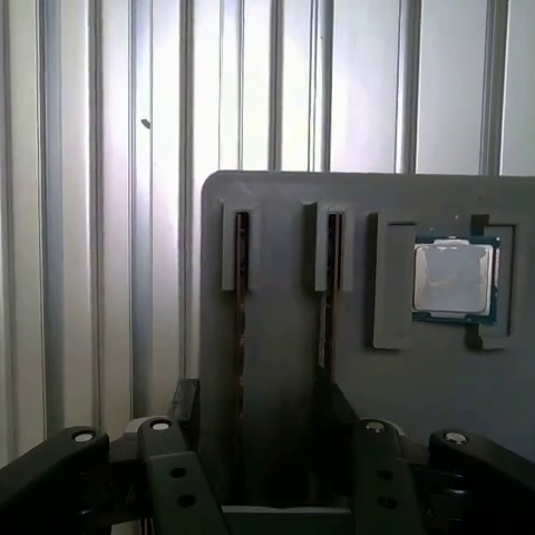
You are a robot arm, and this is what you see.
the processor chip width	3 cm
the processor chip distance to camera	18 cm
